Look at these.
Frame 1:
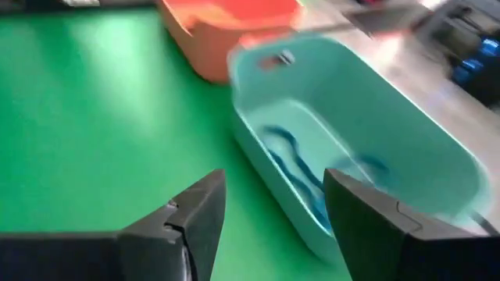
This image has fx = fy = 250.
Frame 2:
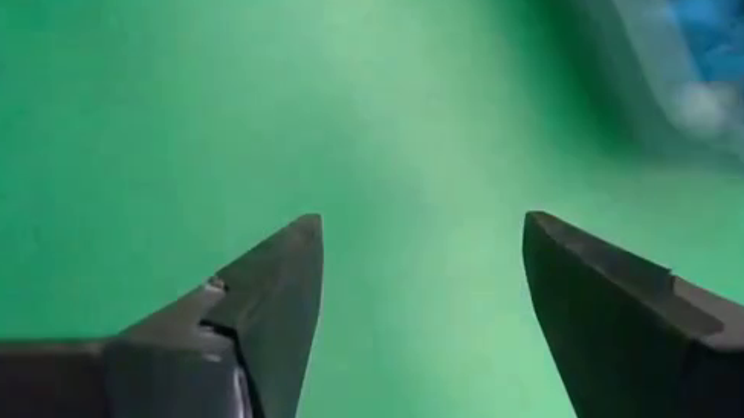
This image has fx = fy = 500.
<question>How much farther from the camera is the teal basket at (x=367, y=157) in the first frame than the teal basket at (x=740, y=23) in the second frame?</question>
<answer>12.9 cm</answer>
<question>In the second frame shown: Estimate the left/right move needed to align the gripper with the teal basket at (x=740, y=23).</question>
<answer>17.0 cm right</answer>
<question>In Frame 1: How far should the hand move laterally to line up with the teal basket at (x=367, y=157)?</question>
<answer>16.3 cm right</answer>
